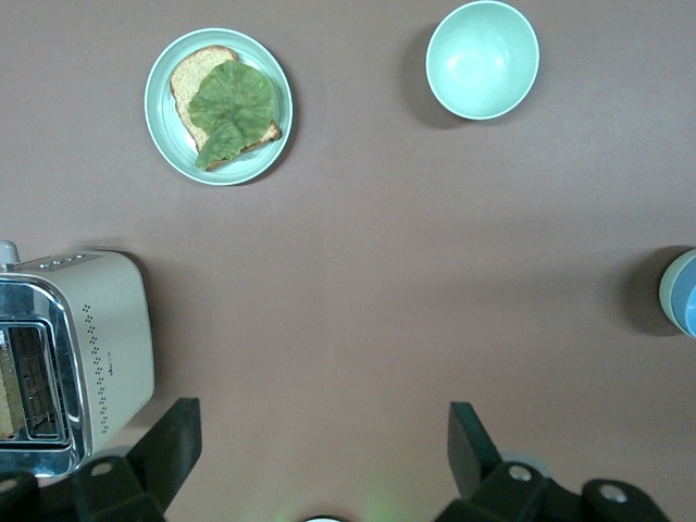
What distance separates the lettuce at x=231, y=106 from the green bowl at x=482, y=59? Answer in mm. Around 334 millimetres.
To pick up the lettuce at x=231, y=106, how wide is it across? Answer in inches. Somewhere near 4.3 inches.
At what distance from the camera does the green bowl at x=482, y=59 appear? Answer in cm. It's about 54.5 centimetres away.
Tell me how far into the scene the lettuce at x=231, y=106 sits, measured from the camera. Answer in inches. Approximately 21.7 inches.
